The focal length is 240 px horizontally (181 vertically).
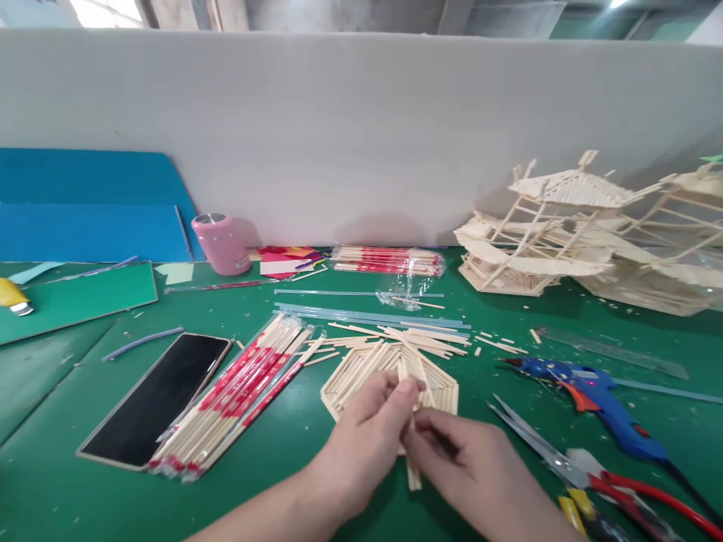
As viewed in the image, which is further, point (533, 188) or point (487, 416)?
point (533, 188)

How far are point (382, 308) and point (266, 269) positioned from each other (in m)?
0.241

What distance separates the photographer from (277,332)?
1.061 feet

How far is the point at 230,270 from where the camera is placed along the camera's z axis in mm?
413

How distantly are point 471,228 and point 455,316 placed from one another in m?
0.231

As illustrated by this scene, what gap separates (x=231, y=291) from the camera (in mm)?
396

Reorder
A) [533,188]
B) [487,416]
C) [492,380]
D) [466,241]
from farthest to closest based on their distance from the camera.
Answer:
[466,241] > [533,188] > [492,380] > [487,416]

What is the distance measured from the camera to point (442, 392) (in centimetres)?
29.4

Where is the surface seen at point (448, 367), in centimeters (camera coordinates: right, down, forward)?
(11.1, 16.8, 33.1)

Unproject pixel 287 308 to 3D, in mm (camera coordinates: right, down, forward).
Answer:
(-121, 81, 371)

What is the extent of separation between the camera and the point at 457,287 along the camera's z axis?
477 millimetres

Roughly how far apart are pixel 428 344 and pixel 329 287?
197 millimetres

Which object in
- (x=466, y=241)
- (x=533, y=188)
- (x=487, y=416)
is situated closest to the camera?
(x=487, y=416)

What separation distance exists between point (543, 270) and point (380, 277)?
0.780 ft

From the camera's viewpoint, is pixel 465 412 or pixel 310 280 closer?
pixel 465 412

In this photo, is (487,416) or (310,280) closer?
(487,416)

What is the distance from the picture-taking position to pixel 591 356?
383mm

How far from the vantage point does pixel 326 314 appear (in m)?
0.374

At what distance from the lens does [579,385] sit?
1.038ft

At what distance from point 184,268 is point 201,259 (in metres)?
0.041

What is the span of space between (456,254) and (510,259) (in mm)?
209

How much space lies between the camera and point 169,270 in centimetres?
41.9

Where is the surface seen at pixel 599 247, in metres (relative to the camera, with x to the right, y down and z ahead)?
(0.372, -0.049, 0.434)
